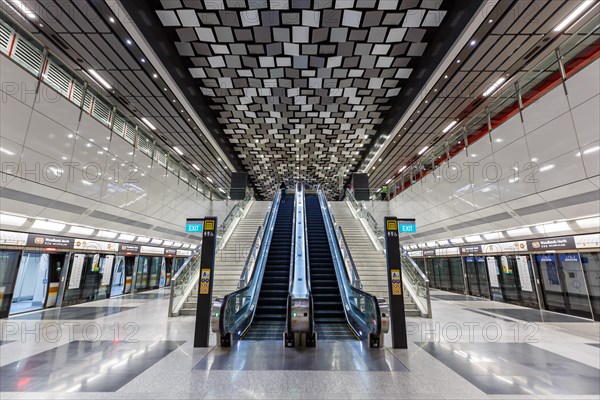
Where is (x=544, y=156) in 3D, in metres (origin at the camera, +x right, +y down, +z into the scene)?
(5.22, -0.93, 5.94)

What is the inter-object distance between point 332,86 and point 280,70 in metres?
1.87

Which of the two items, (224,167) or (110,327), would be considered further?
(224,167)

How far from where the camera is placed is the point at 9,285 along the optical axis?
696cm

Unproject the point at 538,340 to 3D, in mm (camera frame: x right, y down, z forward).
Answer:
(4213, 2482, 4914)

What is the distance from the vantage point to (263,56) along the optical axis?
26.2ft

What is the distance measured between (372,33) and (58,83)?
7.51 meters

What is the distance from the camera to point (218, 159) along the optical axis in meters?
14.5

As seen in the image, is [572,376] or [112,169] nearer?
[572,376]

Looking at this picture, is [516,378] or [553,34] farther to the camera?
[553,34]

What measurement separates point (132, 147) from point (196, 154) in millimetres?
4523

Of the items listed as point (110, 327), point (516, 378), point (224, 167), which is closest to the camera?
point (516, 378)

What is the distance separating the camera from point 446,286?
13.8 m

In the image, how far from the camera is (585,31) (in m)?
5.20

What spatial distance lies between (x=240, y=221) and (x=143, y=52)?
23.5 feet

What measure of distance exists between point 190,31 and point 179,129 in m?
4.30

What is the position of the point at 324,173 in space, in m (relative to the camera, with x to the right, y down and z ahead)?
(1.71, -1.85, 19.44)

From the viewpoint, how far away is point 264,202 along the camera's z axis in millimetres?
15539

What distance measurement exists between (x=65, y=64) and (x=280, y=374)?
832 centimetres

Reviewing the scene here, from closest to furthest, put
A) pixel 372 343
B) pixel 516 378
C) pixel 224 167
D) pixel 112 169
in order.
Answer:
pixel 516 378
pixel 372 343
pixel 112 169
pixel 224 167

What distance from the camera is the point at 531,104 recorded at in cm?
615

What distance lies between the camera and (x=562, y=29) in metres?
5.91

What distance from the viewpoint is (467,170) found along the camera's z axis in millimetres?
8766
